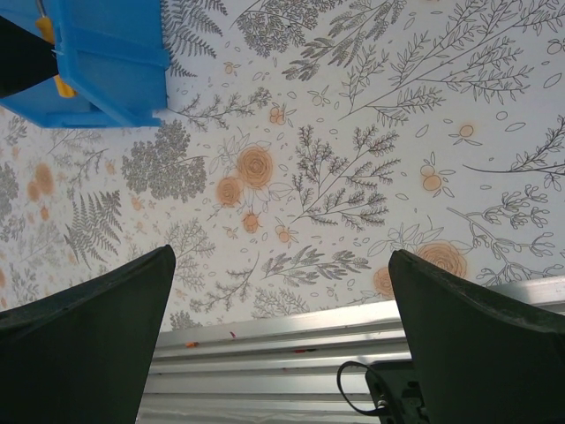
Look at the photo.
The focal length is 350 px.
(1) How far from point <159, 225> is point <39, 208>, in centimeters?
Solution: Straight line: 25.7 cm.
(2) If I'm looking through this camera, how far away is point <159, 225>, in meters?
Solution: About 0.408 m from the camera.
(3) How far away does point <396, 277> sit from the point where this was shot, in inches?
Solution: That's 5.5 in.
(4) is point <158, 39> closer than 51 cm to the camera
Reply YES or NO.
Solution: YES
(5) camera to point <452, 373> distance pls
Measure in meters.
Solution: About 0.095 m.
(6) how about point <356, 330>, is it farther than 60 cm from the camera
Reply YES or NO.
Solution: NO
